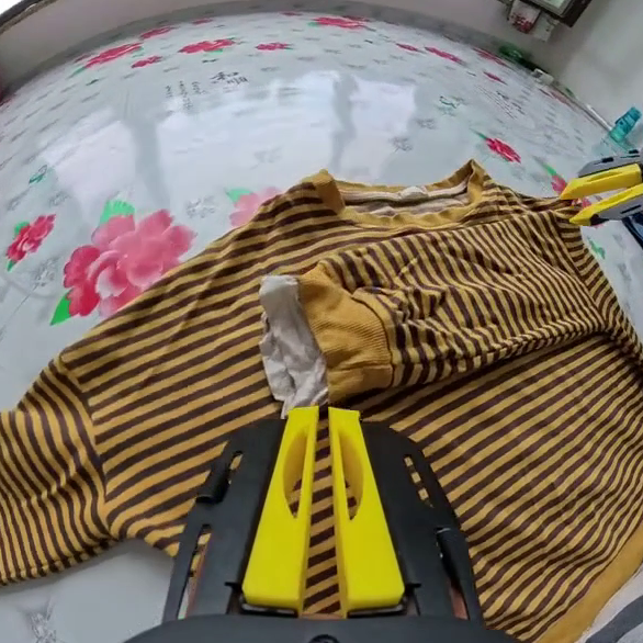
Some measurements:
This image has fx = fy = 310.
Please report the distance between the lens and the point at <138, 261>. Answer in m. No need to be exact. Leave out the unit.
0.27
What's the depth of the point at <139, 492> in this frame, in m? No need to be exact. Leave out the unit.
0.17
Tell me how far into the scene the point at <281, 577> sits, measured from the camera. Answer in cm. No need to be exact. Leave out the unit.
5
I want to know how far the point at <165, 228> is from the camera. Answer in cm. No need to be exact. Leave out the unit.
29
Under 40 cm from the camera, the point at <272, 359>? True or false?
True
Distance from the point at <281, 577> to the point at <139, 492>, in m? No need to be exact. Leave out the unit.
0.18
